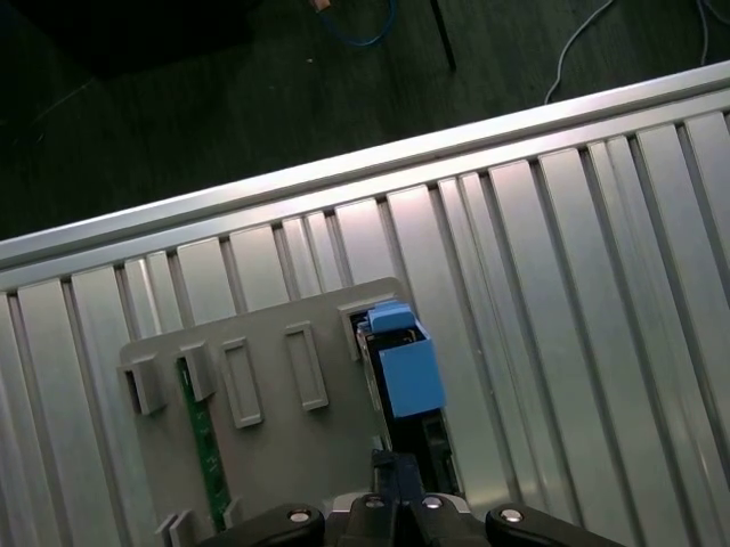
Measured from the camera, pixel 179,525 is 29.5 cm away.
The z-distance from the camera to pixel 297,445 is 31.5 cm.
In camera coordinates, pixel 671,111 has a depth of 34.4 cm.
Pixel 524,189 has a depth from the camera of 33.8 cm.
Measured point to point, pixel 297,445 and pixel 524,189 are 24.9 cm apart.
